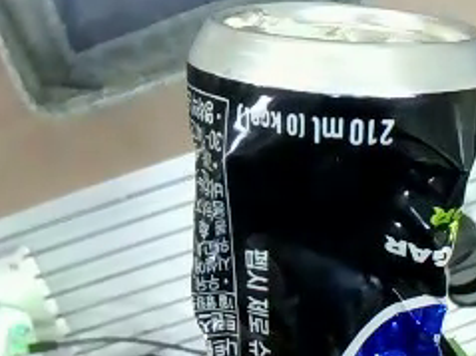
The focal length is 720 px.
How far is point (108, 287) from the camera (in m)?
0.840
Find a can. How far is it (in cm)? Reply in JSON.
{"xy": [337, 118], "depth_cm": 10.3}
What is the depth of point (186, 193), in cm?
81.4
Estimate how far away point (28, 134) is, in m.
0.613
